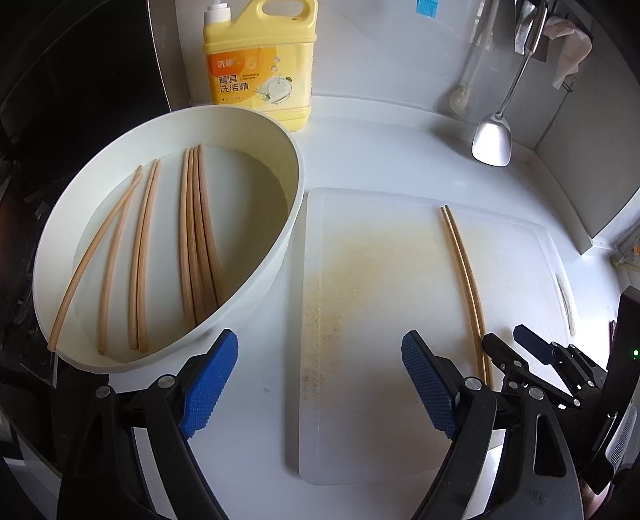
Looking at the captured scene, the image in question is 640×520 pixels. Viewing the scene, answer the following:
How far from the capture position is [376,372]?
0.549 ft

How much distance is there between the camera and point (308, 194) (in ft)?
0.811

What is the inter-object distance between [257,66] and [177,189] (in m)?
0.173

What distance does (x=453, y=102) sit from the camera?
31.1 centimetres

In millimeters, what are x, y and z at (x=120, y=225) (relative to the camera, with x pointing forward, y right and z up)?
(194, -212, 45)

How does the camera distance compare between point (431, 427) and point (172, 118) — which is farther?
point (172, 118)

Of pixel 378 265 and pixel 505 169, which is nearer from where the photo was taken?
pixel 378 265

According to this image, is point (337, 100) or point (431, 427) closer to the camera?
point (431, 427)

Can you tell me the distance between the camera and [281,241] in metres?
0.136

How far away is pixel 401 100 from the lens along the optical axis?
1.098 feet

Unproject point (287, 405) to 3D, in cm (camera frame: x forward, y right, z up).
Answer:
(15.9, -2.4, -10.1)

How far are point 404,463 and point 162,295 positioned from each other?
231mm

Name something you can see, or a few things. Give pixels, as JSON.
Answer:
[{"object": "oval white basin", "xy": [280, 256]}]

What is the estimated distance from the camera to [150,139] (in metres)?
0.222

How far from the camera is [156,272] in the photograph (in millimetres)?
178

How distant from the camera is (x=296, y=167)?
0.179 meters

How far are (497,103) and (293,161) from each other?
1.439ft

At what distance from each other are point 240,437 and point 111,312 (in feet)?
0.498
